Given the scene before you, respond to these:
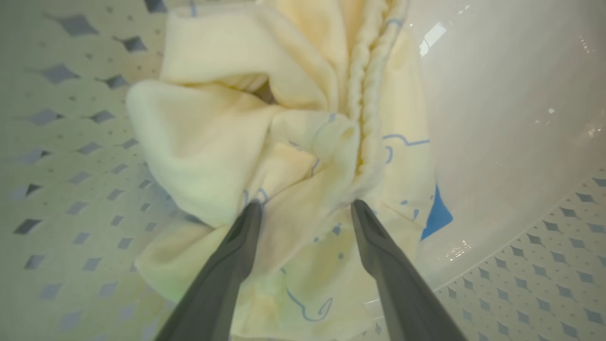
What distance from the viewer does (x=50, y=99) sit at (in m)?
0.058

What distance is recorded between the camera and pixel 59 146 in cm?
6.7

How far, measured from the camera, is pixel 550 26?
0.377ft

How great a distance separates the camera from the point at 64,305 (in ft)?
0.252

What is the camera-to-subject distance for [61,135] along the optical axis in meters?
0.066

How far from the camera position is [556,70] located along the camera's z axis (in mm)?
124

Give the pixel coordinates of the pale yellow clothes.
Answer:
(213,156)
